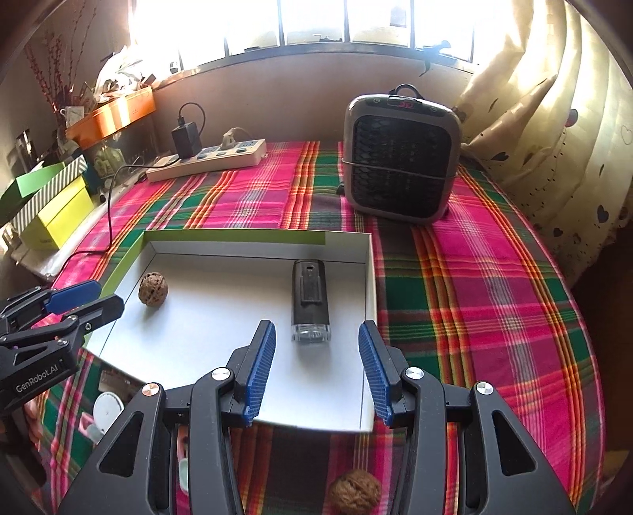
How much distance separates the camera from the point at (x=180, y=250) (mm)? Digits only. 234
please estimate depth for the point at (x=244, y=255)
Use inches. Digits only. 8.9
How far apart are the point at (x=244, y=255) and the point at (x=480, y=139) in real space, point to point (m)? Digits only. 0.450
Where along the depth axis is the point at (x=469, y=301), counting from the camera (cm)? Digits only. 18.4
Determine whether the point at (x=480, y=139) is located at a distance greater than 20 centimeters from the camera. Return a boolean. true
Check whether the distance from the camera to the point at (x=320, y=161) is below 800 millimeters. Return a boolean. true
